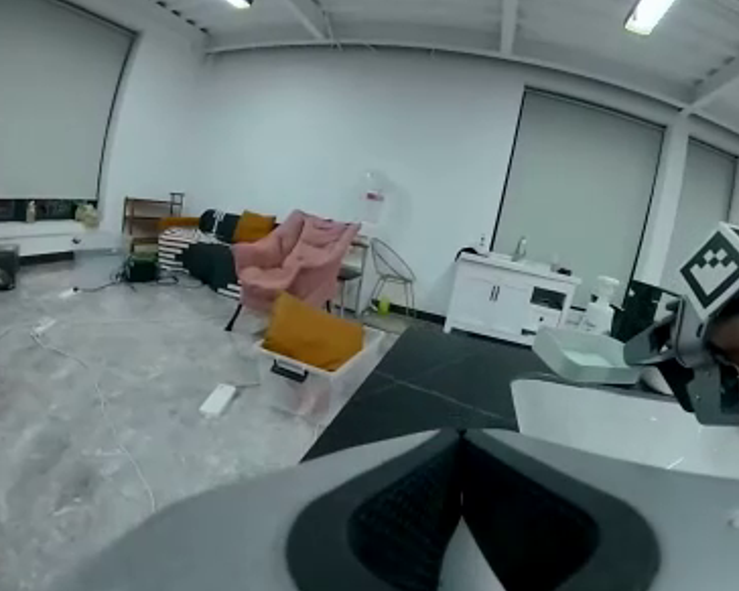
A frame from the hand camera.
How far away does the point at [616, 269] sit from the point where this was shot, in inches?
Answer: about 96.8 in
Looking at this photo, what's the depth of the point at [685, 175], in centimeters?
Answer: about 196.1 cm
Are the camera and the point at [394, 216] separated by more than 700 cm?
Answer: no
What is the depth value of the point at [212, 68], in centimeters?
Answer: about 360.1 cm
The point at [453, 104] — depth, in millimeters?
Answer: about 2689 mm
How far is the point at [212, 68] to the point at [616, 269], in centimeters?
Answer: about 565.3 cm
